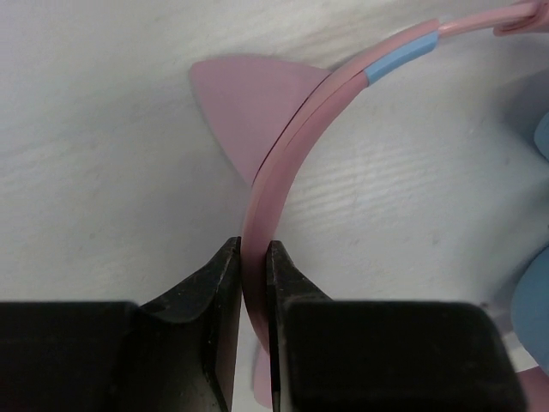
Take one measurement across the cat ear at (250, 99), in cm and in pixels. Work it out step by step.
True span ≈ 4.1 cm
Edge pixels: (198, 62), (286, 125)
Span in pixels = sqrt((286 - 198)^2 + (125 - 62)^2) = 108 px
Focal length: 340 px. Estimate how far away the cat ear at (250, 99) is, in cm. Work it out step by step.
Depth = focal length * true span / span in pixels = 340 * 4.1 / 108 = 12.9 cm
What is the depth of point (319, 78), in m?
0.126
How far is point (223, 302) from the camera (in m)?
0.090
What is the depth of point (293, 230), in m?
0.153
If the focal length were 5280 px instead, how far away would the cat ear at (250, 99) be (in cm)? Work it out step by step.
Depth = focal length * true span / span in pixels = 5280 * 4.1 / 108 = 200.4 cm
